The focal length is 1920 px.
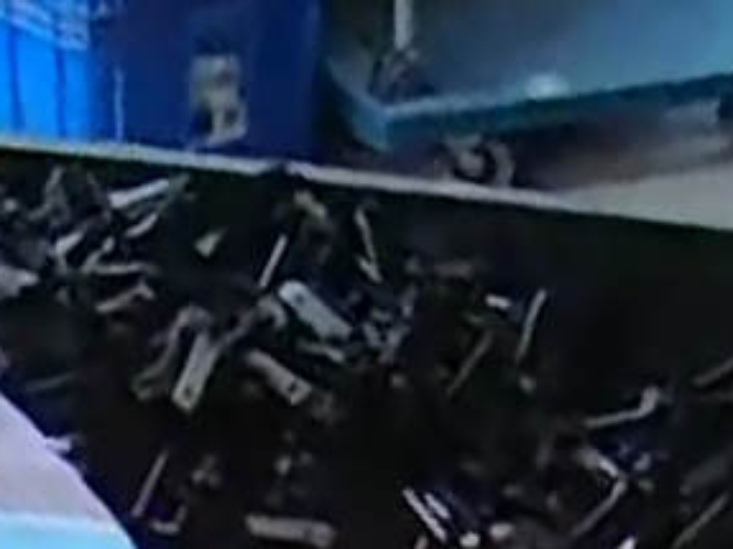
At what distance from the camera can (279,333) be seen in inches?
38.14

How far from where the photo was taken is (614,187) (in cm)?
272.7

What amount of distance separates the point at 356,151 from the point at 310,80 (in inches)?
6.30

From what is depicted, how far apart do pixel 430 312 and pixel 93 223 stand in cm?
18.6

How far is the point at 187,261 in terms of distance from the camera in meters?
1.014

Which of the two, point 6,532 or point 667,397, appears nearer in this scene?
point 6,532

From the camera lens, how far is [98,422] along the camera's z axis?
2.953ft

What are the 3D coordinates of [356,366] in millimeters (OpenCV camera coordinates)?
(-5, 46, 971)

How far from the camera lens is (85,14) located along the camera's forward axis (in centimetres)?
236.4

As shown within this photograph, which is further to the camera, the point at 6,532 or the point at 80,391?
the point at 80,391

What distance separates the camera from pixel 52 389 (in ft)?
2.945

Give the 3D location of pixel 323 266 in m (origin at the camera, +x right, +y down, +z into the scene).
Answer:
(-0.023, -0.004, 1.023)

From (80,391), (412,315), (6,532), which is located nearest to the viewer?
(6,532)

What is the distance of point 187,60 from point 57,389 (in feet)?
5.166

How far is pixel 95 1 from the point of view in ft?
7.743

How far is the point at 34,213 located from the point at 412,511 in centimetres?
27.4

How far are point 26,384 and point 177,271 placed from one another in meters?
0.132

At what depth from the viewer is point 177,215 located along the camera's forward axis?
1039 mm

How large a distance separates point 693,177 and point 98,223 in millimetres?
1856

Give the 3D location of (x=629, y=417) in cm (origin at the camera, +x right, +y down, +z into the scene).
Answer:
(13.3, 7.2, 96.8)

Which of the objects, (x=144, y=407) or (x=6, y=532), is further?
(x=144, y=407)

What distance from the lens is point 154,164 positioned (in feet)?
3.512

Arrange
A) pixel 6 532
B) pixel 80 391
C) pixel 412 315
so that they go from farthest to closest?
pixel 412 315, pixel 80 391, pixel 6 532
